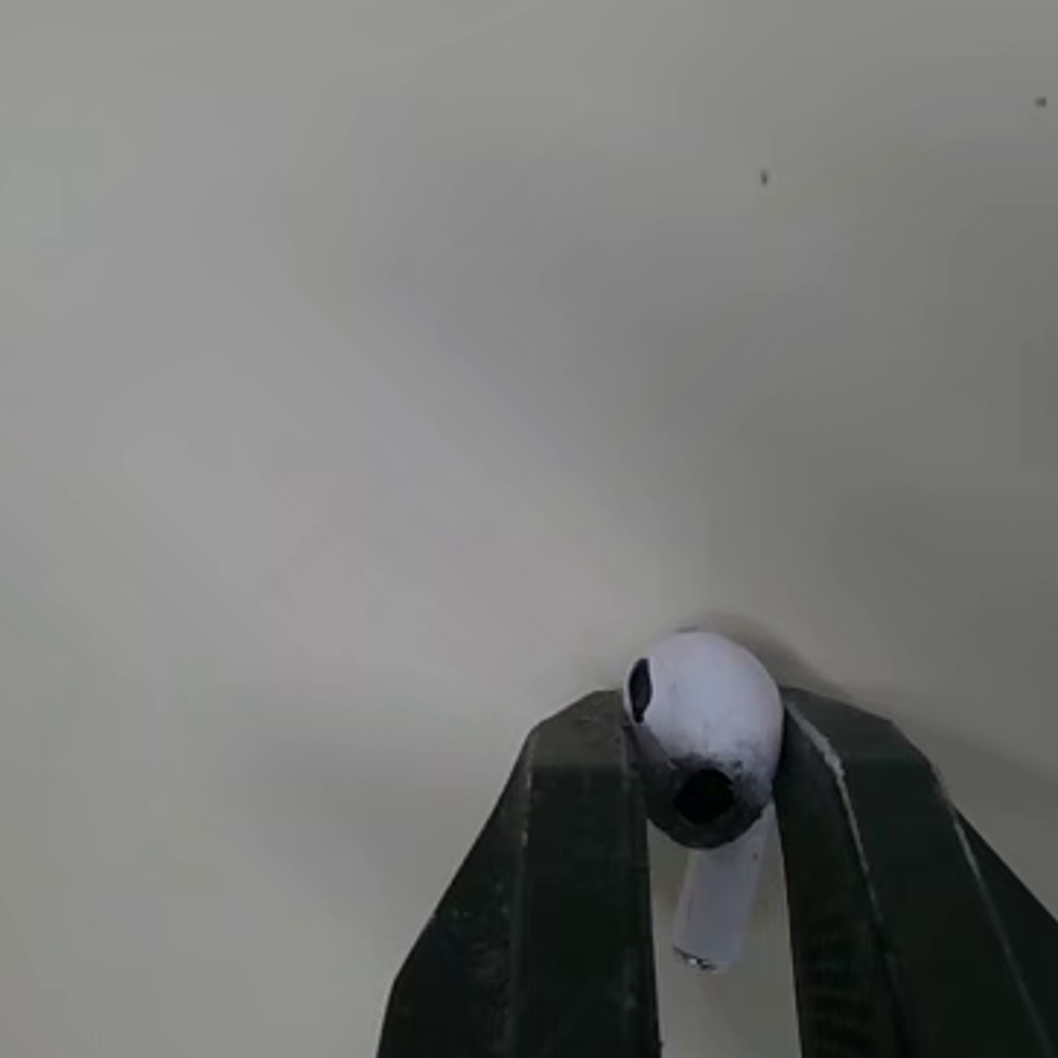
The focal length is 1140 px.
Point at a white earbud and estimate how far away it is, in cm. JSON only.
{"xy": [706, 735], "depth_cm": 9.1}
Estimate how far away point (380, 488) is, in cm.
11.0
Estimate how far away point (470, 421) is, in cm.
10.8
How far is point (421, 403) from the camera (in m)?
0.109
